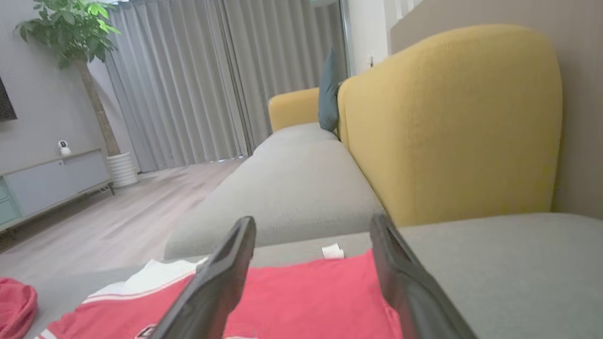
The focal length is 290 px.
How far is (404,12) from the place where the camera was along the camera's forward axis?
165.6 cm

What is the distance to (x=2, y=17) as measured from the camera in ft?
8.283

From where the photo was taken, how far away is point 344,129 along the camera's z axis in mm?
1731

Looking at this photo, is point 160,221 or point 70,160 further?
point 70,160

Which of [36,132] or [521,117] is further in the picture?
[36,132]

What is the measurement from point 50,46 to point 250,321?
382.5 cm

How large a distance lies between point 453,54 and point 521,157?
0.756 ft

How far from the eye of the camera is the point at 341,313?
0.892 feet

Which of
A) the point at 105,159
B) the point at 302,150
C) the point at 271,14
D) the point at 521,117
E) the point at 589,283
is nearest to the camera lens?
the point at 589,283

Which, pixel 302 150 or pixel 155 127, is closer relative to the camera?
pixel 302 150

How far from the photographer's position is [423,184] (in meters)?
0.557

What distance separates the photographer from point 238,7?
3574 mm

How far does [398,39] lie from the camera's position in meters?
1.582

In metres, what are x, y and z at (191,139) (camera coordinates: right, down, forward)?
(-1.467, -0.397, 3.911)

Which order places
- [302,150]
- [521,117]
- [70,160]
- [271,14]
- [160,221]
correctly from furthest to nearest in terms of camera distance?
[271,14], [70,160], [160,221], [302,150], [521,117]

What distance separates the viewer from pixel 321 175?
2.954 ft

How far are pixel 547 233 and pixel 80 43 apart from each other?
3.936 metres

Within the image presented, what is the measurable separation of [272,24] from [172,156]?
6.978 feet

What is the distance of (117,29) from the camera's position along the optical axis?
143.74 inches

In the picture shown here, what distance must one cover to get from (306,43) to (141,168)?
9.084 feet

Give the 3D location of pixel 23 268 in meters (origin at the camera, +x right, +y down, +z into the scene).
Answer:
(-1.548, 0.544, 1.517)

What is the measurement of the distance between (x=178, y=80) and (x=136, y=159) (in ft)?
4.095

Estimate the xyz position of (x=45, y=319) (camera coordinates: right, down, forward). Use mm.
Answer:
(-359, 208, 374)
